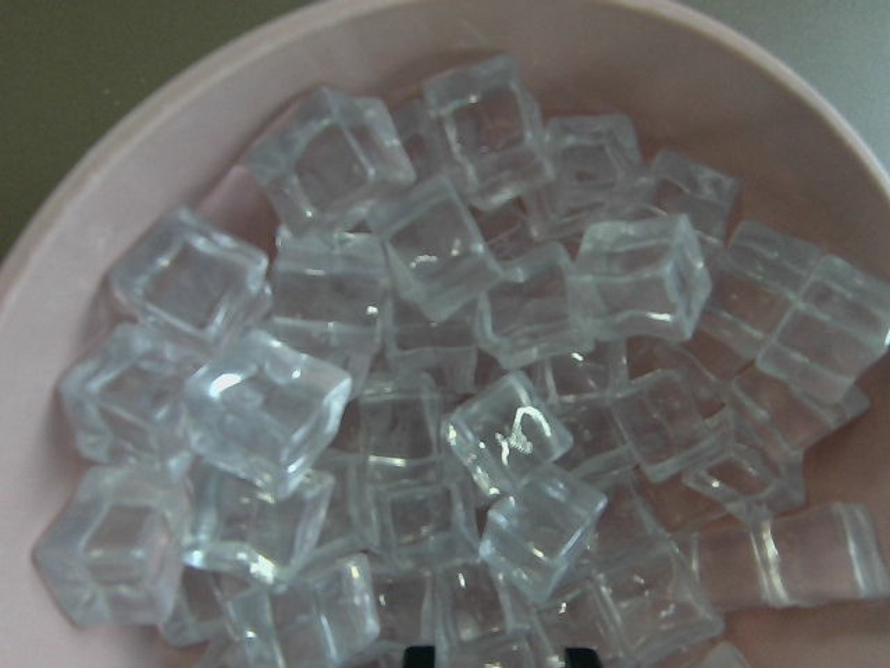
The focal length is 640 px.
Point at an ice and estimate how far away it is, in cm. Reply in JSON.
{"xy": [106, 557], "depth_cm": 12.0}
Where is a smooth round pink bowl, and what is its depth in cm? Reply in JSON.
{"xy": [702, 93], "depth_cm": 13.8}
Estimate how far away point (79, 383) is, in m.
0.12
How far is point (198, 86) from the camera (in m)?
0.10
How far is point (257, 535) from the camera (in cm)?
14.2
